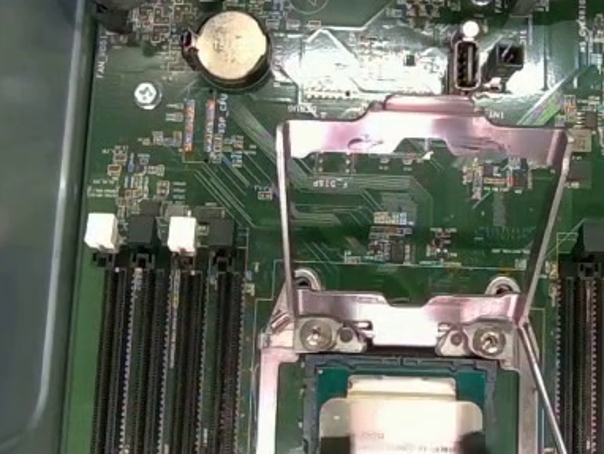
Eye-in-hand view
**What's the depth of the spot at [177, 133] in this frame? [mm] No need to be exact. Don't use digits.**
One hundred eighty-one millimetres

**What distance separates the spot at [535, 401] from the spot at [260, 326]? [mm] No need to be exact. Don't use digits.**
Seventy-seven millimetres

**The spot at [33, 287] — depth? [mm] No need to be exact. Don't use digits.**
One hundred sixty-four millimetres

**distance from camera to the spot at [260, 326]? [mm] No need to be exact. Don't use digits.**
One hundred seventy-three millimetres

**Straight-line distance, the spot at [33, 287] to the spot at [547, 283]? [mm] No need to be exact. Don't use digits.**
One hundred thirty-five millimetres

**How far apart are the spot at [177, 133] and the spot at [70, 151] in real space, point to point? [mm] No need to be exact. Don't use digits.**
Twenty-nine millimetres

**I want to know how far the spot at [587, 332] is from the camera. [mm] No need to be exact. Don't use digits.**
One hundred sixty-five millimetres

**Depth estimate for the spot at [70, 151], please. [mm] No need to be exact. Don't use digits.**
One hundred seventy-eight millimetres

